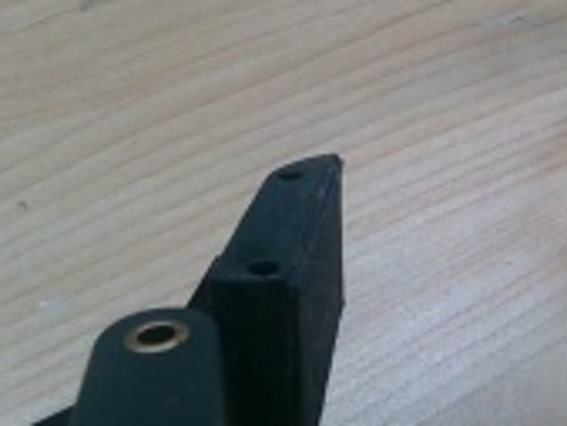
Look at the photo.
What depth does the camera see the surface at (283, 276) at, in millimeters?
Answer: Roughly 75 mm.
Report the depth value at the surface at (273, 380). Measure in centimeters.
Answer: Roughly 7.8 cm.
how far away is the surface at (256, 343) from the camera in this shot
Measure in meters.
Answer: Roughly 0.077 m.
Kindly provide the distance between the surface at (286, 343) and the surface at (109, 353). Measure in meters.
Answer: Roughly 0.017 m.
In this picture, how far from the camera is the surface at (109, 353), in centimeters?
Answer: Roughly 7.0 cm.
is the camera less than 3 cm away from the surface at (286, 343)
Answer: No.
